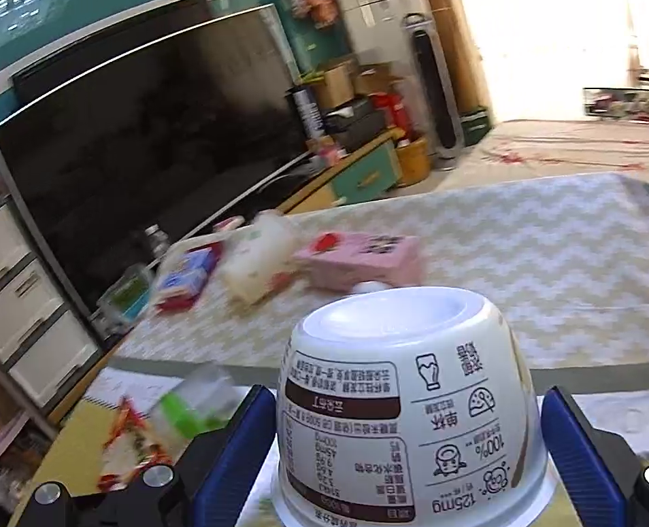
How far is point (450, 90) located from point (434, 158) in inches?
17.31

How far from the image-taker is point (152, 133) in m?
1.610

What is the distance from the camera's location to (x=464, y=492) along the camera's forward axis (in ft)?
0.280

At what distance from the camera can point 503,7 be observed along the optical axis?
216.7 centimetres

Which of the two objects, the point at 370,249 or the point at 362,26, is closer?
the point at 370,249

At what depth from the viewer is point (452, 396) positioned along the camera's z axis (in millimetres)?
90

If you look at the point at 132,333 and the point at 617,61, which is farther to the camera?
the point at 617,61

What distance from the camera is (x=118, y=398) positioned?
408 mm

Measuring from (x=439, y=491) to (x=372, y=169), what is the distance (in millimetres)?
2141

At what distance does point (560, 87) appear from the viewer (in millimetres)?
2213

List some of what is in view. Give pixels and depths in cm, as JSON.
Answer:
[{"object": "upturned yogurt cup", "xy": [412, 426], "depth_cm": 8.8}]

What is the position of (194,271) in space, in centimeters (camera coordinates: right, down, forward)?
(-17.0, 0.9, 52.8)

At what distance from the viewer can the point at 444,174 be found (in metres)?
2.310

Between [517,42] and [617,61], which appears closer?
[617,61]

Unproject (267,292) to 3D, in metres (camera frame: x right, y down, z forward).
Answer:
(-0.062, 0.031, 0.447)

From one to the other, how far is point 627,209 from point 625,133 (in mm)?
1912

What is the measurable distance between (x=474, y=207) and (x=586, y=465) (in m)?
0.370

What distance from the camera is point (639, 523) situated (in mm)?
49
